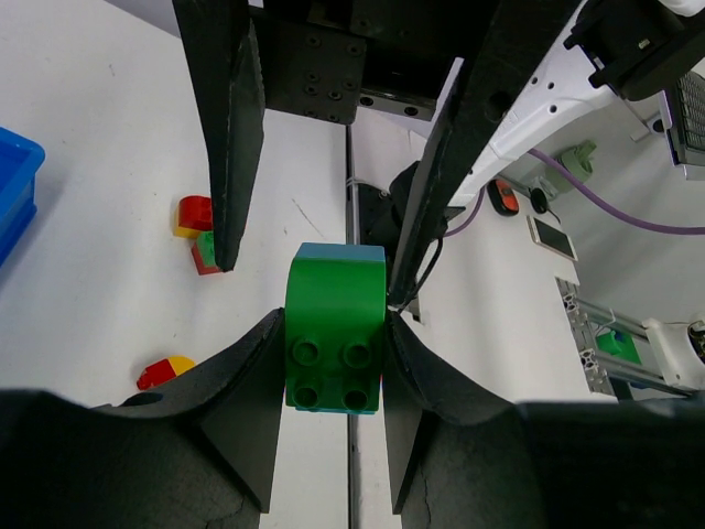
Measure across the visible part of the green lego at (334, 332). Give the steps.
True size ≈ 5.6 cm
Edges: (332, 411), (338, 244)
Size in pixels = √((338 - 332)² + (411 - 244)²) = 167 px
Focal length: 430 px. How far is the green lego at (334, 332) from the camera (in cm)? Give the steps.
Distance = focal length · true size / size in pixels = 430 · 5.6 / 167 = 14.4 cm
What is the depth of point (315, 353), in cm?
13.6
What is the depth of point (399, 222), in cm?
57.6
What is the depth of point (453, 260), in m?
0.73
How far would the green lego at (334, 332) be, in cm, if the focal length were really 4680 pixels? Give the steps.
Distance = focal length · true size / size in pixels = 4680 · 5.6 / 167 = 156.9 cm
